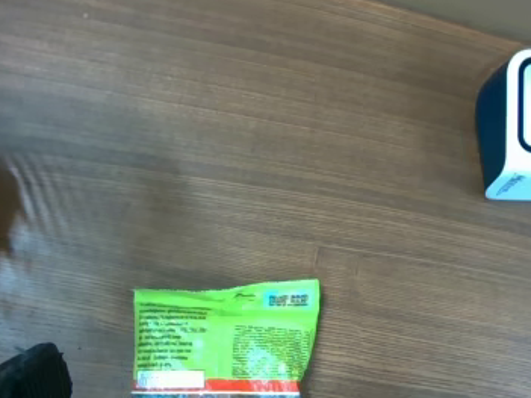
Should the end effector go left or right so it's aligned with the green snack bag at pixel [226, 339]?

left

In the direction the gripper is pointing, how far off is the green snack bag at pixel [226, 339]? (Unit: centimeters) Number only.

20.8

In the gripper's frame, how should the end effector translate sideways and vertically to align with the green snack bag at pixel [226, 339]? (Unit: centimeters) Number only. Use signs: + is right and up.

[-6.4, -18.2]

